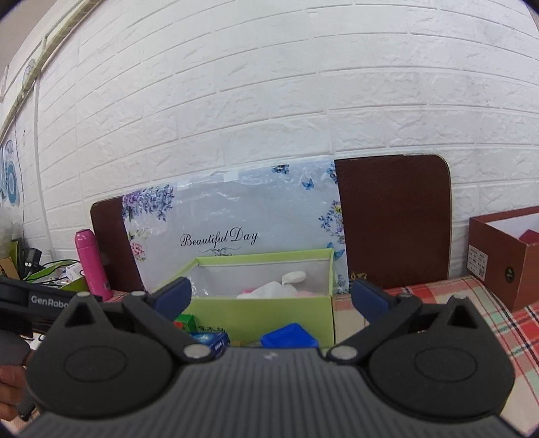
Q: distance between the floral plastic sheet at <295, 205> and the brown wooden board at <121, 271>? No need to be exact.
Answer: Looks like 49 centimetres.
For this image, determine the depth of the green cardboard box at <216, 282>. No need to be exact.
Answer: Close to 50 centimetres.
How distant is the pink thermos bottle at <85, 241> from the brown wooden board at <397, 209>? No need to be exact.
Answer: Close to 71 centimetres.
